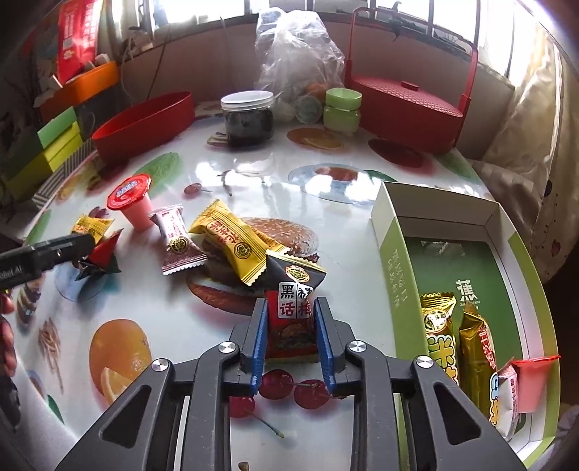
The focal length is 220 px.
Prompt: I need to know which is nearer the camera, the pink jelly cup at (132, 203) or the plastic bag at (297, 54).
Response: The pink jelly cup.

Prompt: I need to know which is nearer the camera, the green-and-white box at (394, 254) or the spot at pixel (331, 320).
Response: The spot at pixel (331, 320).

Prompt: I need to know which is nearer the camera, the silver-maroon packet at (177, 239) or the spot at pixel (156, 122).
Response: The silver-maroon packet at (177, 239).

